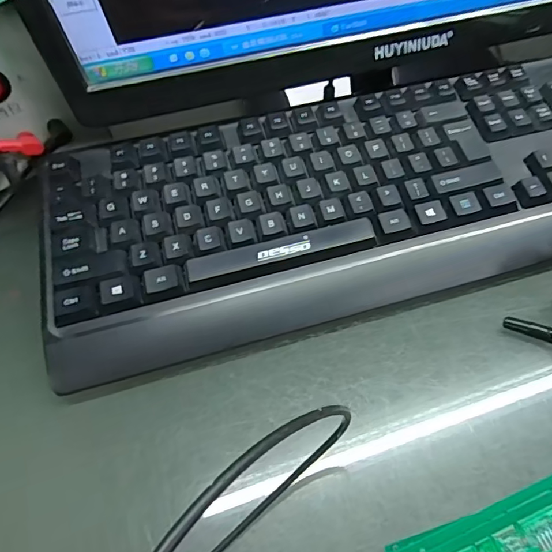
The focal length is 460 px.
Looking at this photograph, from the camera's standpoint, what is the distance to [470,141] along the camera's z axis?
0.995 ft

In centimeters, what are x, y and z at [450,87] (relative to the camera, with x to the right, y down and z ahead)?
(13.0, -14.0, 32.6)

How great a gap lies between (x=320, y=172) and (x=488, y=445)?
0.191 metres

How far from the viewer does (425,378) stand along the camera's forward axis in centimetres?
25.3

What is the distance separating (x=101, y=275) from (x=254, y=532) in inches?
6.38

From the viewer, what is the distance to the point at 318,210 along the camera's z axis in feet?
0.940

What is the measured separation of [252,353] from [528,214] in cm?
19.6

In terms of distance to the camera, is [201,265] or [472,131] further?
[472,131]

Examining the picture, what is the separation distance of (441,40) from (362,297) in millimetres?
186

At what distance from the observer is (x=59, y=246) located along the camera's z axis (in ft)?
0.963

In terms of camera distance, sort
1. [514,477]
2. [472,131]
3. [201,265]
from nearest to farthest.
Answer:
[514,477], [201,265], [472,131]

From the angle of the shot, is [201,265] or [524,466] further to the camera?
[201,265]

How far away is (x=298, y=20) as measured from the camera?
0.284 meters

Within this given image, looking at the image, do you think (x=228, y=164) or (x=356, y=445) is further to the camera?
(x=228, y=164)

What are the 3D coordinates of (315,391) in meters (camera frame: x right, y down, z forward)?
(0.024, 0.065, 0.259)

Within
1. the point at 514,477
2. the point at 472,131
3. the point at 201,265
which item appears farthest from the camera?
the point at 472,131

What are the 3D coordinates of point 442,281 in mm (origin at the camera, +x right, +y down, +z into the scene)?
(106, 4, 279)

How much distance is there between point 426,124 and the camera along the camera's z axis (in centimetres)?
31.0

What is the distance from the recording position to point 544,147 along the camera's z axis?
29.7 centimetres

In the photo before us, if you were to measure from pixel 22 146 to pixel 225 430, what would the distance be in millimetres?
233

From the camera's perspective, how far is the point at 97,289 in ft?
0.907

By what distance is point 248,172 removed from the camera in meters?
0.305

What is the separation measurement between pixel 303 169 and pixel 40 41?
6.22 inches
